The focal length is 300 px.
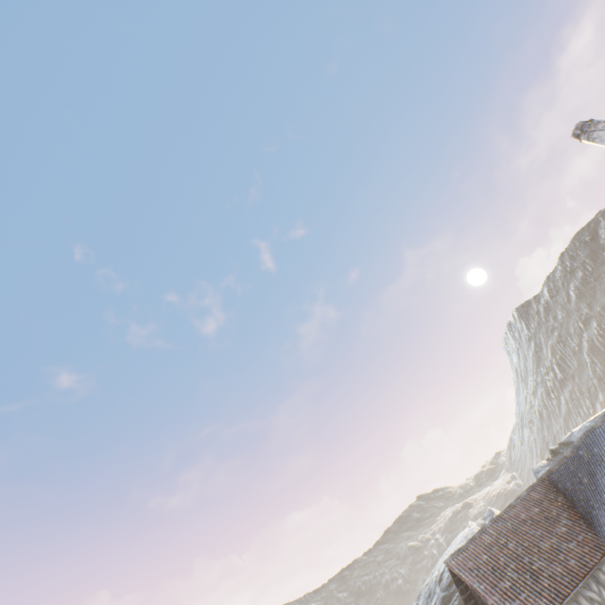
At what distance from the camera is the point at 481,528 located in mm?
15984

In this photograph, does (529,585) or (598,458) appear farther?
(598,458)

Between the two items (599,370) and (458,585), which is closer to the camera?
(458,585)

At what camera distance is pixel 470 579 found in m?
13.9

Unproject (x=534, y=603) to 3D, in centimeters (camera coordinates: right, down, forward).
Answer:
(918, 1191, 1197)

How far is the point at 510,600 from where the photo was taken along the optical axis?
12398mm

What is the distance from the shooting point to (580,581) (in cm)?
1211

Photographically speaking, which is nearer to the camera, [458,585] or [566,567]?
[566,567]

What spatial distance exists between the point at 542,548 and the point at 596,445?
210 inches

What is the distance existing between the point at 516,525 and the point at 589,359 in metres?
89.9

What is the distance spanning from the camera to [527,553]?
1395 cm

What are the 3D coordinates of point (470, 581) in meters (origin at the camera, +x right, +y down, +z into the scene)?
(7.65, 12.73, 13.79)

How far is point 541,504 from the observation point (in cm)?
1603

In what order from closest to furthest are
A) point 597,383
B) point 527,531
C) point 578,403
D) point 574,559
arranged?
point 574,559
point 527,531
point 597,383
point 578,403

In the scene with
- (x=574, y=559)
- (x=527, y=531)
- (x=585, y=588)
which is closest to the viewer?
(x=585, y=588)

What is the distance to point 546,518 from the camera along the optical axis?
49.6 ft

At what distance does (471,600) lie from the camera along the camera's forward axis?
15141 mm

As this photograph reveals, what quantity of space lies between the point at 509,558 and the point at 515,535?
1283 millimetres

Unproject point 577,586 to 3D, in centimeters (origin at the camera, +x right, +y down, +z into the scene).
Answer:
(1092, 1130, 1203)

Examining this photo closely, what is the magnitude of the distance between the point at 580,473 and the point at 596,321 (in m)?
91.0

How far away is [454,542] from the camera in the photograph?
32.1 meters

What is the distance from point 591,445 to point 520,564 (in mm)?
6294

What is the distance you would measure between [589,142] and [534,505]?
1747 centimetres
